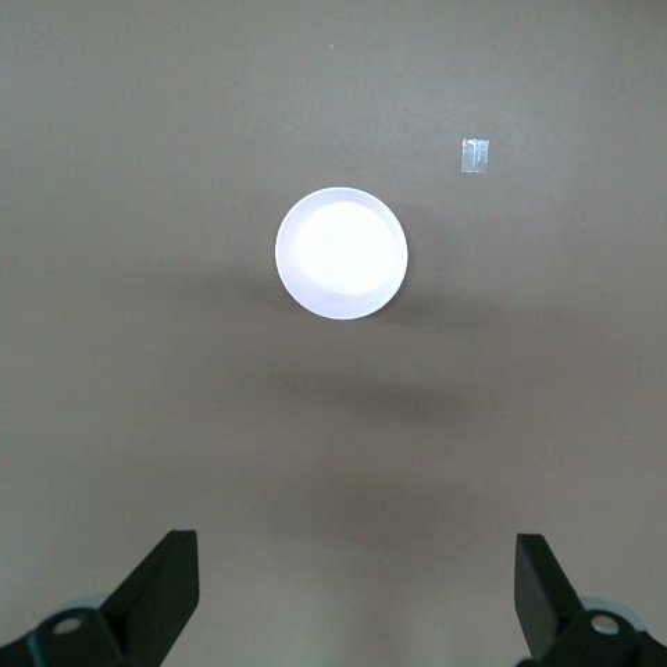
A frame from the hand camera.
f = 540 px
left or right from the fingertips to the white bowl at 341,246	left
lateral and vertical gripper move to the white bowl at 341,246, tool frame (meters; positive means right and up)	(-0.040, 0.120)
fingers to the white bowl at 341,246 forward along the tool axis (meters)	0.363
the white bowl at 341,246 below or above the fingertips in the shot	above
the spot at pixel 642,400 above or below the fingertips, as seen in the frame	above
